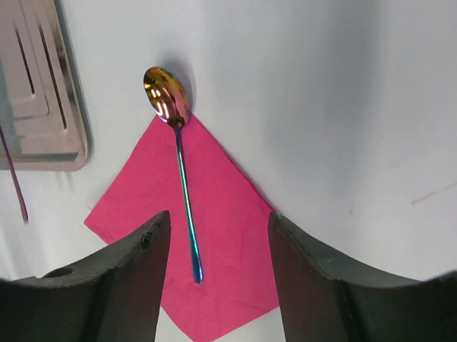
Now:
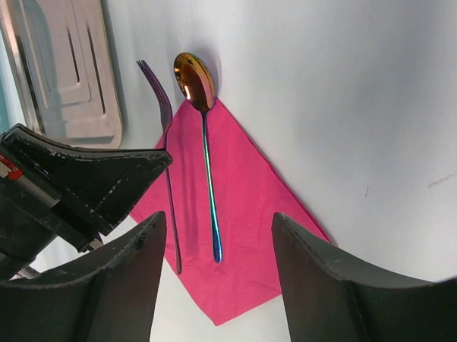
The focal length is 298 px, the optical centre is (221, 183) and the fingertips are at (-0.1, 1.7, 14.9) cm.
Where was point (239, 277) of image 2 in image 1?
[222, 297]
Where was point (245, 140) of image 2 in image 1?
[223, 157]
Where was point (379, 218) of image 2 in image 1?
[364, 235]
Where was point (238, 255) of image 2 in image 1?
[220, 275]
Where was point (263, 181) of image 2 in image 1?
[244, 200]
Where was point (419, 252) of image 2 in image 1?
[406, 267]
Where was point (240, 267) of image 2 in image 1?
[222, 287]
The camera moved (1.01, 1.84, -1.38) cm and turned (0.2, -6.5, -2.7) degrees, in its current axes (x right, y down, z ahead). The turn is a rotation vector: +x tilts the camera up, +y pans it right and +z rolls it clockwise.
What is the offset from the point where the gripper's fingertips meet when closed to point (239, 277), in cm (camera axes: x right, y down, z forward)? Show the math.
Same point in image 1: (222, 297)
Lens distortion: small
Corrected for the turn = (222, 297) rotated by (-0.2, 6.5, 2.7) degrees = (251, 300)
Disparity in y = 300 − 277 = 23 px
Pixels from centre = 300 − 183 = 117 px
Depth = (focal length × move down − pixels from centre × move ahead) / disparity = (298 × 1.84 − 117 × (-1.38)) / 23 = (548.32 − (-161.46)) / 23 = 709.78 / 23 = 30.9 cm
Right of the camera = (x − centre x) × depth / focal length = (239 − 221) × 30.9 / 298 = 1.9 cm
Down from the camera = (y − centre y) × depth / focal length = (277 − 183) × 30.9 / 298 = 9.7 cm
From the fingertips = (right, down, depth) − fingertips = (1.9, 9.7, 30.9) − (-0.1, 1.7, 14.9) = (2.0, 8.0, 16.0) cm
Between the fingers? no
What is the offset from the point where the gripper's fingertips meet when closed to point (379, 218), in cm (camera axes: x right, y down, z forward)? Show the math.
Same point in image 1: (364, 235)
Lens distortion: small
Corrected for the turn = (364, 235) rotated by (-0.2, 6.5, 2.7) degrees = (405, 247)
Disparity in y = 247 − 218 = 29 px
Pixels from centre = 247 − 183 = 64 px
Depth = (focal length × move down − pixels from centre × move ahead) / disparity = (298 × 1.84 − 64 × (-1.38)) / 29 = (548.32 − (-88.32)) / 29 = 636.64 / 29 = 22.0 cm
Right of the camera = (x − centre x) × depth / focal length = (379 − 221) × 22.0 / 298 = 11.7 cm
Down from the camera = (y − centre y) × depth / focal length = (218 − 183) × 22.0 / 298 = 2.6 cm
From the fingertips = (right, down, depth) − fingertips = (11.7, 2.6, 22.0) − (-0.1, 1.7, 14.9) = (11.8, 0.9, 7.1) cm
Between the fingers? no
